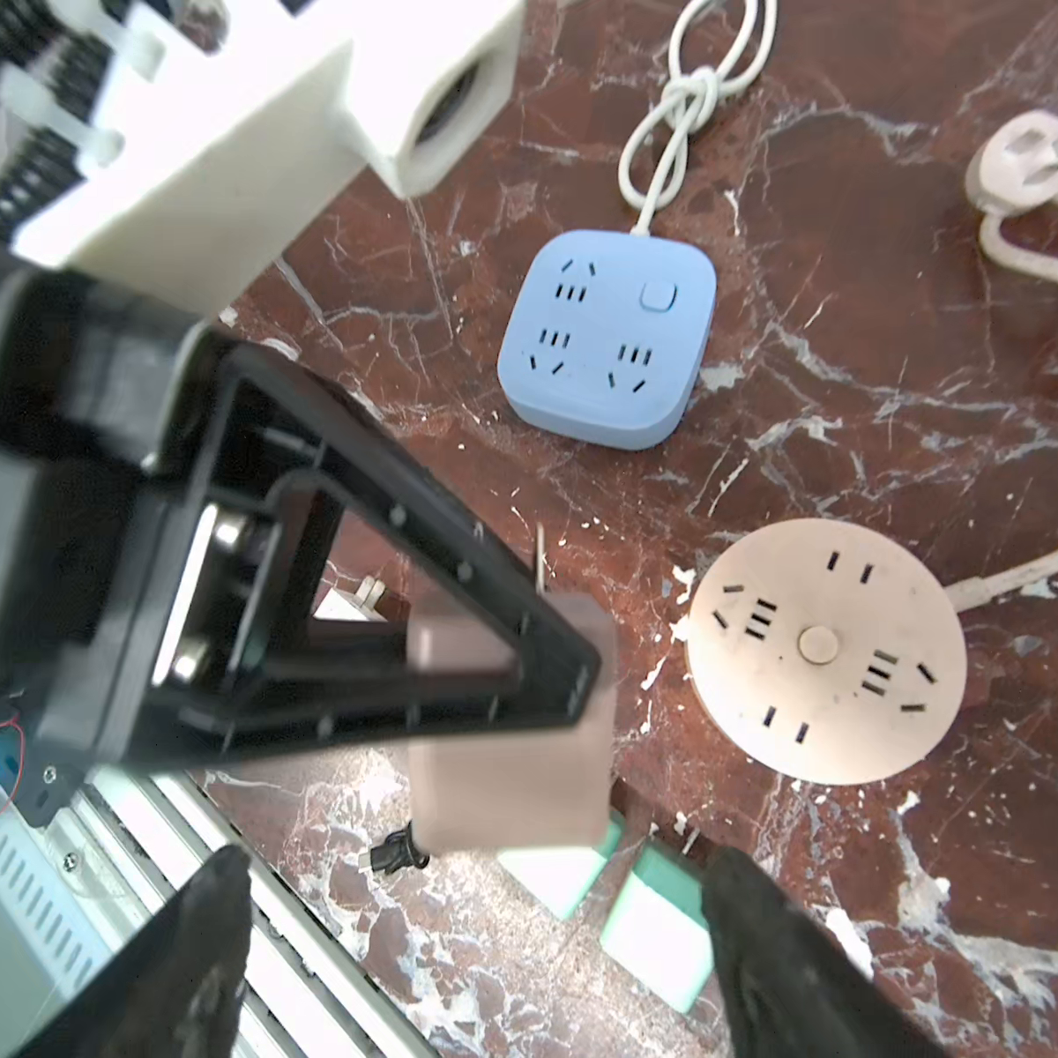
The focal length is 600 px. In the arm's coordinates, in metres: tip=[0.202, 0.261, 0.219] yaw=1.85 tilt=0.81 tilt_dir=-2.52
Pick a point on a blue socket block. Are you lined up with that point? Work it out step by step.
Blue socket block: pixel (607, 332)
Where the gripper would land if lowered vertically: (504, 845)
Offset right in the picture ≈ 0.018 m
Offset up in the picture ≈ 0.196 m
Picture right, in the arm's axes = (cos(yaw), sin(yaw)) = (cos(1.85), sin(1.85)) = (-0.276, 0.961)
Picture up, in the arm's axes = (-sin(yaw), cos(yaw)) = (-0.961, -0.276)
Move = offset right · picture right + offset up · picture up = 0.018 · (-0.276, 0.961) + 0.196 · (-0.961, -0.276) = (-0.193, -0.037) m
Target = tip + move = (0.202, 0.261) + (-0.193, -0.037) = (0.009, 0.224) m
Length of the move = √((-0.193)² + (-0.037)²) = 0.197 m
Lined up (within 0.02 m)? 0.197 ≥ 0.02, so no
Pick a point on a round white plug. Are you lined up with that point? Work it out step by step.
Round white plug: pixel (1031, 156)
Where the gripper would land if lowered vertically: (504, 845)
Offset right in the picture ≈ 0.201 m
Offset up in the picture ≈ 0.241 m
Picture right, in the arm's axes = (cos(yaw), sin(yaw)) = (cos(1.85), sin(1.85)) = (-0.276, 0.961)
Picture up, in the arm's axes = (-sin(yaw), cos(yaw)) = (-0.961, -0.276)
Move = offset right · picture right + offset up · picture up = 0.201 · (-0.276, 0.961) + 0.241 · (-0.961, -0.276) = (-0.287, 0.127) m
Target = tip + move = (0.202, 0.261) + (-0.287, 0.127) = (-0.085, 0.388) m
Length of the move = √((-0.287)² + 0.127²) = 0.314 m
Lined up (within 0.02 m)? 0.314 ≥ 0.02, so no
